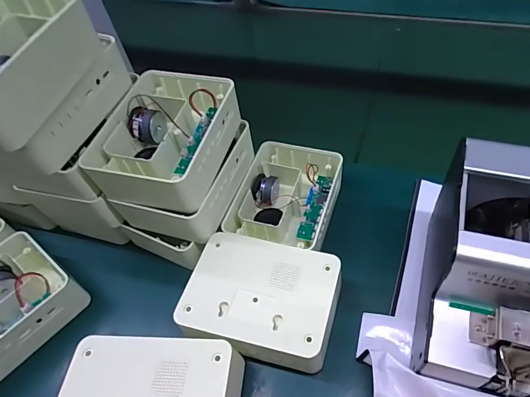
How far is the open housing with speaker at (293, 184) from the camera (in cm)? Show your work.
Edge pixels: (241, 185), (334, 205)
Actual size ≈ 11.5 cm
Apparent size = sqrt((334 - 241)^2 + (205 - 185)^2) = 95 px
Focal length ≈ 370 px
Depth = focal length * actual size / apparent size = 370 * 11.5 / 95 = 44.8 cm
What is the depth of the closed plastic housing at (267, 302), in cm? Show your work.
Edge pixels: (187, 280), (334, 317)
Actual size ≈ 15.0 cm
Apparent size = sqrt((334 - 187)^2 + (317 - 280)^2) = 152 px
Depth = focal length * actual size / apparent size = 370 * 15.0 / 152 = 36.5 cm
